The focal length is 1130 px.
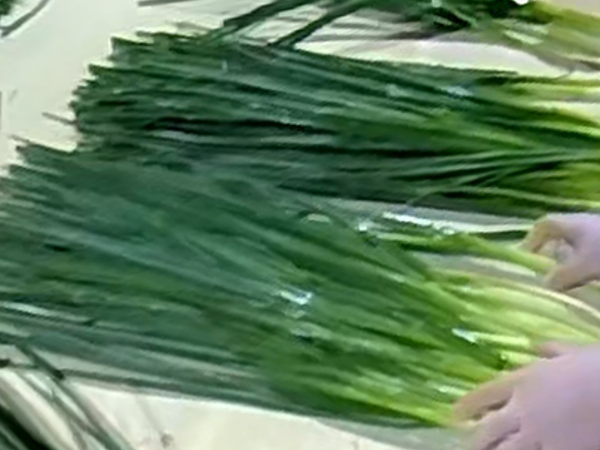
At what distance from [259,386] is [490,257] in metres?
0.338

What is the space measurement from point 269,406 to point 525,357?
0.226 metres

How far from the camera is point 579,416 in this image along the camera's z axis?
2.899 ft

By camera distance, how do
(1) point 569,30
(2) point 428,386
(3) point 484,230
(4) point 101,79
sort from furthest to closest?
(1) point 569,30 > (4) point 101,79 > (3) point 484,230 > (2) point 428,386

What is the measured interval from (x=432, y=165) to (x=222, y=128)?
0.787 ft

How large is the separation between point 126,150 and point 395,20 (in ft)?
1.947

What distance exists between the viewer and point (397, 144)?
1270mm

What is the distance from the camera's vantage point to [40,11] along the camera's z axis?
160.3cm

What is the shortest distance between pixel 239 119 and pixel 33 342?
396 mm

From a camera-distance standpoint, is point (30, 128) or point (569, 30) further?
point (569, 30)

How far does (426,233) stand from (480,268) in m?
0.068

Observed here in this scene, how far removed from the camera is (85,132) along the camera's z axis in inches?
51.03

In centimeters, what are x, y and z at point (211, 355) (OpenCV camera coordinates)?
(-7.3, 10.9, 95.2)

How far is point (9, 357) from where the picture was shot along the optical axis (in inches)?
38.74

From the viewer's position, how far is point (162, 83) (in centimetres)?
135.6

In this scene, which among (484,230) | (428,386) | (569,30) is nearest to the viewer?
(428,386)

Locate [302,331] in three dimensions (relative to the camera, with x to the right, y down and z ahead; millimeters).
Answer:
(3, 91, 969)

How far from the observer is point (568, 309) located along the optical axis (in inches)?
43.39

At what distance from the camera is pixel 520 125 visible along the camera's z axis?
1298 mm

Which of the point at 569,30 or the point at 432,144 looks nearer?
the point at 432,144

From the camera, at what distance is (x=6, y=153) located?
4.094 ft

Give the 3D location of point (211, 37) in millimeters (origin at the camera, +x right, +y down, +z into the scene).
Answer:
(-112, -239, 1453)
